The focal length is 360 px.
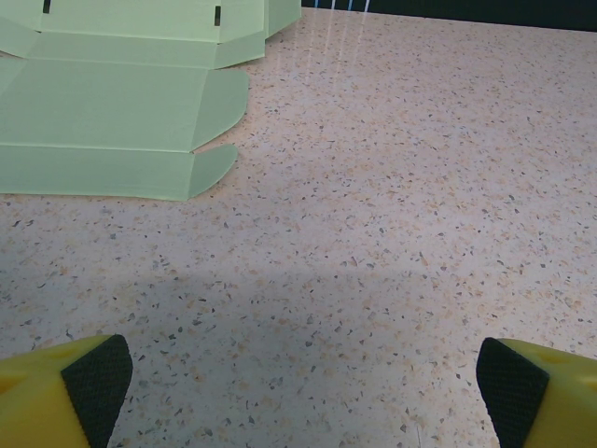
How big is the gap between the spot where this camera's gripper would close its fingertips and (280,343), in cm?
7.9

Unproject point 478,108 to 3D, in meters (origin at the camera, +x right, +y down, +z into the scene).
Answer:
(0.151, -0.096, 0.301)

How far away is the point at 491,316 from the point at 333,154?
5.40 inches

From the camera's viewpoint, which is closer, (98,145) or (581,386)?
(581,386)

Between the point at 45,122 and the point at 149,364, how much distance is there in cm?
18.5

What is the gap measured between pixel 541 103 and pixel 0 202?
1.340 ft

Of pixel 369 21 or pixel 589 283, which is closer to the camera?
pixel 589 283

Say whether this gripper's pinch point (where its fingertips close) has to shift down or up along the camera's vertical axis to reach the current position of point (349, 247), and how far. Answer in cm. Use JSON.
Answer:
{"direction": "up", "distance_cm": 2.1}

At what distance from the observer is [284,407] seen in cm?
15.2

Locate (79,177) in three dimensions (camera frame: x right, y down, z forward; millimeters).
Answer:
(-130, -27, 214)

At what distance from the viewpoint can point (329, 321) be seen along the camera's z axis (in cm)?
17.7

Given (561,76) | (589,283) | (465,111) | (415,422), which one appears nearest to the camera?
(415,422)

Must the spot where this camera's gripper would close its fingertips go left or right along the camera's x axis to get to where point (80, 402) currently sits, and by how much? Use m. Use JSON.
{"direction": "left", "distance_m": 0.046}

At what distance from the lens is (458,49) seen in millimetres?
363

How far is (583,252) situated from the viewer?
21.7 centimetres

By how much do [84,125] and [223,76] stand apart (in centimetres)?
10.9

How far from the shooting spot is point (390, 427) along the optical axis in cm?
15.1

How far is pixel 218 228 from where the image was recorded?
20.4 centimetres

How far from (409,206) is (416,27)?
0.261 metres

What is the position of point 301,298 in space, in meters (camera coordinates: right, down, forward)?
(0.002, 0.037, 0.183)

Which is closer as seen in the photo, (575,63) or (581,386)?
(581,386)

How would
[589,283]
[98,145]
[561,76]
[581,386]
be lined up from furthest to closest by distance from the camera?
[561,76] → [98,145] → [589,283] → [581,386]

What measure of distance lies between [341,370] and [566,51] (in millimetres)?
425

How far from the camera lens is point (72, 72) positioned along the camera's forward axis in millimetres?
277

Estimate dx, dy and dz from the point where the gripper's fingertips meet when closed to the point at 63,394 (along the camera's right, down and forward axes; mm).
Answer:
(-46, -1, -24)

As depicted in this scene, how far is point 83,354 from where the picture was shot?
3.05 inches

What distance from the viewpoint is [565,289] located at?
20.0 cm
